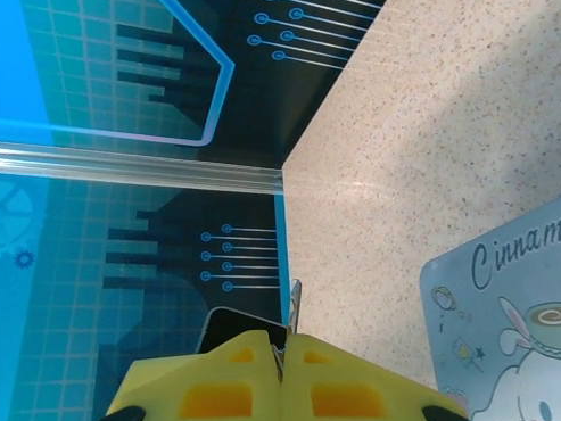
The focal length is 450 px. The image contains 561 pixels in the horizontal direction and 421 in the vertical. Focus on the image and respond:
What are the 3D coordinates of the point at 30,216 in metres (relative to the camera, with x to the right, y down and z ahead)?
(-0.424, 0.010, 0.746)

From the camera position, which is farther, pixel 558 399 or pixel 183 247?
pixel 183 247

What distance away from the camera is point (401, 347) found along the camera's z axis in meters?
0.427

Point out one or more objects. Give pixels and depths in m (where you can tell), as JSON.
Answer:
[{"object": "cartoon dog", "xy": [547, 337], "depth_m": 0.191}, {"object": "padlock", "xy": [240, 325]}]

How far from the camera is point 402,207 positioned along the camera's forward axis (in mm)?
442

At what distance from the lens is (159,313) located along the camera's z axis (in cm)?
74.7

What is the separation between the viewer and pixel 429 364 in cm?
38.5

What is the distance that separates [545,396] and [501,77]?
0.227m

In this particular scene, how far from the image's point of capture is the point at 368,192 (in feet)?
1.678

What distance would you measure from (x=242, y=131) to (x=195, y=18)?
0.250 meters

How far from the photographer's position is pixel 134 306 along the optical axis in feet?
2.427

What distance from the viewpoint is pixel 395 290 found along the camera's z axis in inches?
17.49

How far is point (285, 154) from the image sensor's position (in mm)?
840

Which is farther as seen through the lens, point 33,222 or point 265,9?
point 33,222

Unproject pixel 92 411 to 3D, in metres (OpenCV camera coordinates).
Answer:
(-0.279, 0.298, 0.665)

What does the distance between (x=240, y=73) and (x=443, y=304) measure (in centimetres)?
47.3

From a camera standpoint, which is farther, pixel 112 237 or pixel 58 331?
pixel 112 237

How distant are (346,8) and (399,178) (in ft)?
0.767
